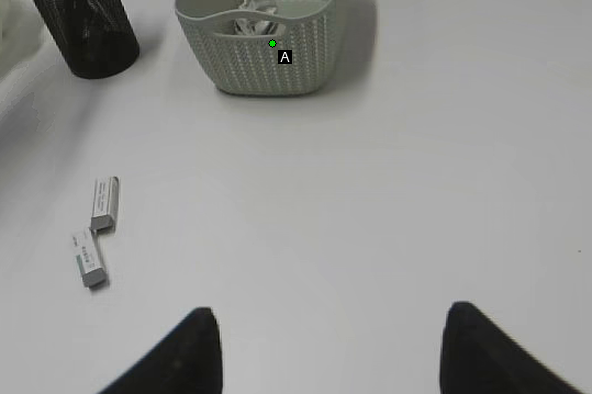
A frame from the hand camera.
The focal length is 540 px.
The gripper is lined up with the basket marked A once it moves 4 cm left and 3 cm up.
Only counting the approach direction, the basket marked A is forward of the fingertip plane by 40 cm.
